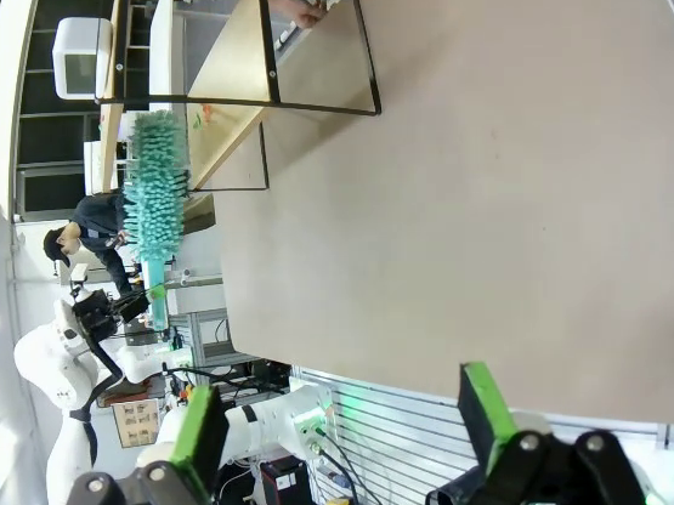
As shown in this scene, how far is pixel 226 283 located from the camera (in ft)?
3.98

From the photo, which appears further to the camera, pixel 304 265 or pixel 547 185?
pixel 304 265

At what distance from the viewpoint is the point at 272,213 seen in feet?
2.94

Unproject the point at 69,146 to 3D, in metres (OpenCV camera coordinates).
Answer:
(-3.477, -1.384, 4.852)

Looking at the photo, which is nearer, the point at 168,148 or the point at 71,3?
the point at 168,148

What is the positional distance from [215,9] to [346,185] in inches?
75.92

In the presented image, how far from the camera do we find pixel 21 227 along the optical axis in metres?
4.58

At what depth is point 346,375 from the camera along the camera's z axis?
706mm

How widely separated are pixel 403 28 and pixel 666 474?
64.2 centimetres

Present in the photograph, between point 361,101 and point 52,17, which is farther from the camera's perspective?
point 52,17

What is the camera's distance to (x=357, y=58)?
23.72 inches

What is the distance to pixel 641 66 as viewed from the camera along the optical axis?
0.897ft

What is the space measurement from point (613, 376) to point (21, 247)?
19.835ft

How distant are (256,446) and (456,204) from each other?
0.82 m

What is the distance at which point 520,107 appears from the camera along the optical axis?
15.25 inches

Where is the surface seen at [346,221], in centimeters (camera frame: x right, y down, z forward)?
(1.5, -4.7, 66.6)

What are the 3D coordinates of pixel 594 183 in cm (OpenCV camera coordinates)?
(22.4, -5.9, 33.2)

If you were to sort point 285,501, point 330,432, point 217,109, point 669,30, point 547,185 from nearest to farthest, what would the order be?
point 669,30, point 547,185, point 217,109, point 330,432, point 285,501

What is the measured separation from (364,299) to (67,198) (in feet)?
18.31

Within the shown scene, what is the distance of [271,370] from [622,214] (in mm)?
2670

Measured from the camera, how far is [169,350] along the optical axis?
2.47 meters

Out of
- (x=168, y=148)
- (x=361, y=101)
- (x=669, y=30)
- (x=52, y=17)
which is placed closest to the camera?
(x=669, y=30)

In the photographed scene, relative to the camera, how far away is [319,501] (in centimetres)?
113.0
